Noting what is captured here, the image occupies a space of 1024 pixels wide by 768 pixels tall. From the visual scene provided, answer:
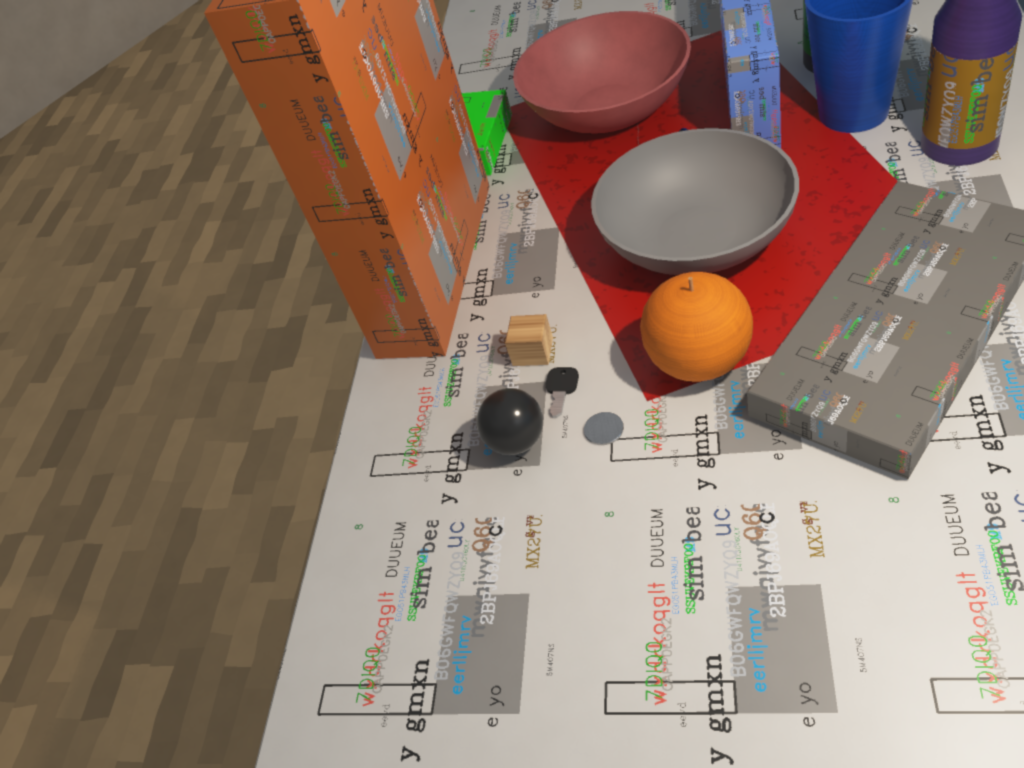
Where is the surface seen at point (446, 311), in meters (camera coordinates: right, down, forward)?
(-0.048, -0.053, 0.694)

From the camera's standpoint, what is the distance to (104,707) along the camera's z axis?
5.262ft

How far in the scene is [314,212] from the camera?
60.0cm

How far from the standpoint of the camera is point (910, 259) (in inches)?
24.22

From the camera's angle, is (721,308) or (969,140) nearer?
(721,308)

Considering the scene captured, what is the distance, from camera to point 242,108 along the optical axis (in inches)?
111.43

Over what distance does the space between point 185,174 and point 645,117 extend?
2.154m

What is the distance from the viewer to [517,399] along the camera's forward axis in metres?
0.593

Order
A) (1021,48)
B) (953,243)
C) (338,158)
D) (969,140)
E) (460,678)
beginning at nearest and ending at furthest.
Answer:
(460,678) → (338,158) → (953,243) → (969,140) → (1021,48)

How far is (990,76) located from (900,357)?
0.225 metres

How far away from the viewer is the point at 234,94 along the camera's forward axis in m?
2.898

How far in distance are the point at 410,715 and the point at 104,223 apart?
7.885ft

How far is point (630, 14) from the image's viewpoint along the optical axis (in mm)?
848

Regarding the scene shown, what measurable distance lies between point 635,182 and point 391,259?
21.9 centimetres

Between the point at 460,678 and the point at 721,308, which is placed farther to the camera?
the point at 721,308

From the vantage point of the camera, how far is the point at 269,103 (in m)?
0.541

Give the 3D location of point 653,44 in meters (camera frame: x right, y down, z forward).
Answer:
(0.125, -0.300, 0.845)
